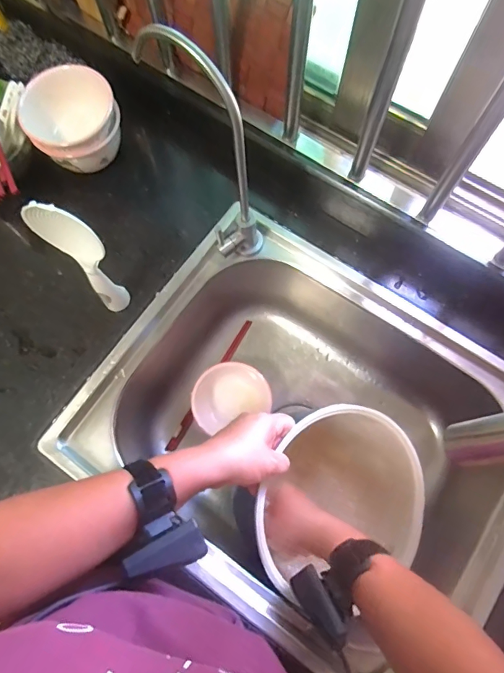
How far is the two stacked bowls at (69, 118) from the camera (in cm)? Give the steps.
Edges: (72, 64), (72, 172)
True size ≈ 13.8 cm
Size in pixels = 172 - 64 = 108 px
Focal length ≈ 440 px
Depth = focal length × true size / size in pixels = 440 × 13.8 / 108 = 56.2 cm
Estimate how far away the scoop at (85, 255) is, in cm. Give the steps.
Edges: (30, 201), (129, 303)
True size ≈ 14.9 cm
Size in pixels = √((129 - 30)² + (303 - 201)²) = 142 px
Depth = focal length × true size / size in pixels = 440 × 14.9 / 142 = 46.2 cm
